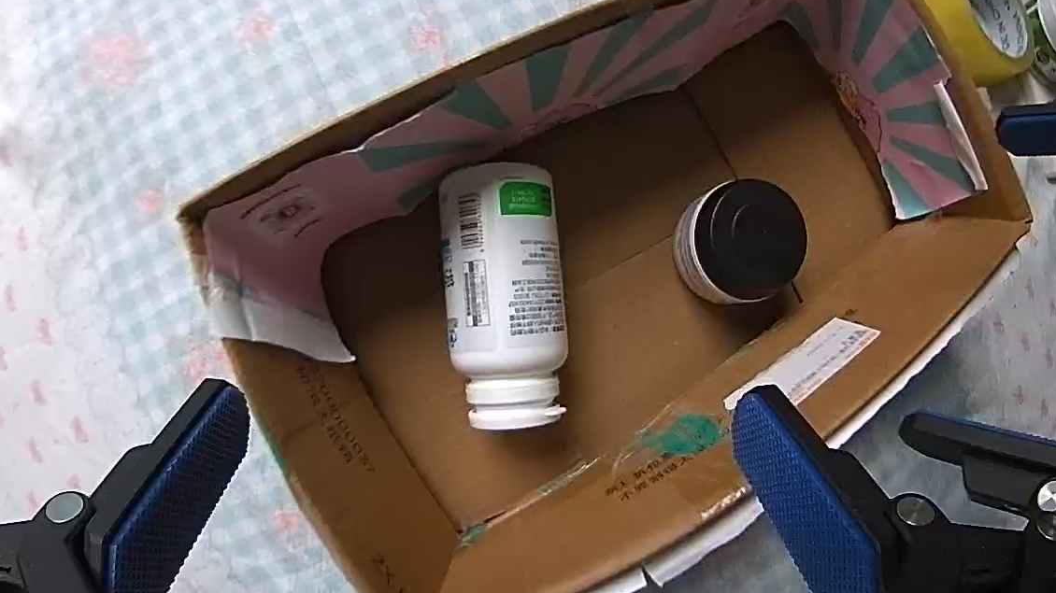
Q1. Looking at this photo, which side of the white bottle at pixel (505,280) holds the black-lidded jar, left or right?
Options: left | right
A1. right

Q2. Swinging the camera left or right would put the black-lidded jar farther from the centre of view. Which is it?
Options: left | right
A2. left

